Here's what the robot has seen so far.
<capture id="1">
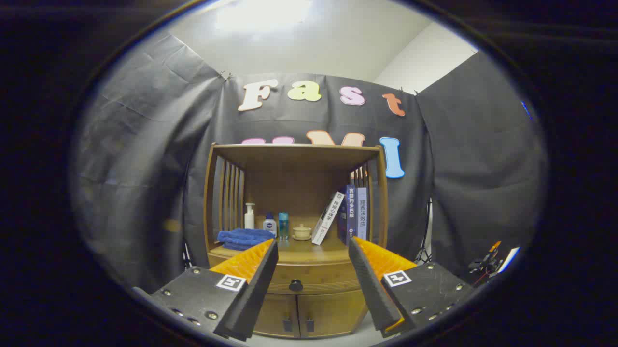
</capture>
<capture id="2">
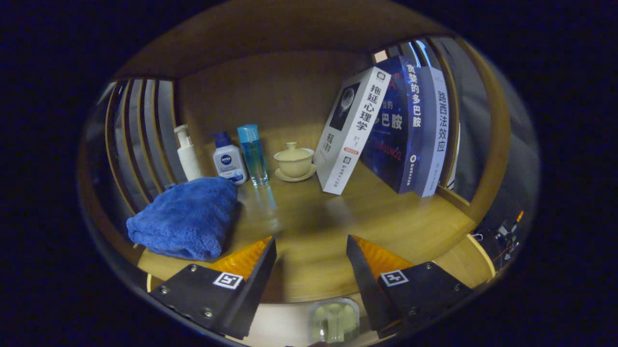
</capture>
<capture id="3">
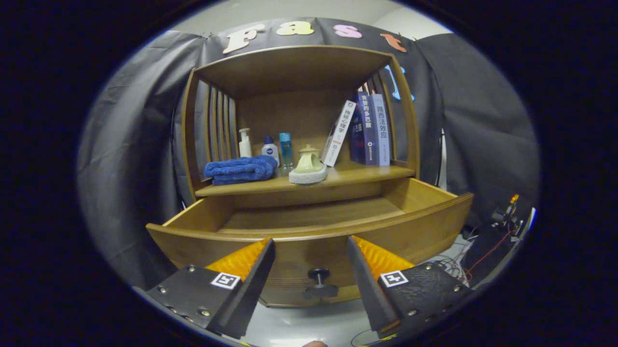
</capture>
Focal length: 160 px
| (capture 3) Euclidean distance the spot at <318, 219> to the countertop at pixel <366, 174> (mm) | 170 |
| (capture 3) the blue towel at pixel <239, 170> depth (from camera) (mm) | 343 |
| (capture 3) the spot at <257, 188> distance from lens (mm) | 309 |
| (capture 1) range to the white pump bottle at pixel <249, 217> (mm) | 643 |
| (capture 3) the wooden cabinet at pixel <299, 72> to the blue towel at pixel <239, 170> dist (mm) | 409 |
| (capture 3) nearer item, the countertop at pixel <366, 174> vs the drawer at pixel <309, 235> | drawer |
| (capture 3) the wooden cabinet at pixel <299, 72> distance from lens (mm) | 407 |
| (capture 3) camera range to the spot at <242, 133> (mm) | 528 |
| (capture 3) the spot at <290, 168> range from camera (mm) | 543 |
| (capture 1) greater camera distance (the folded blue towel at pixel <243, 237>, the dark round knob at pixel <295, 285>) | folded blue towel |
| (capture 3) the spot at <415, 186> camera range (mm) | 301 |
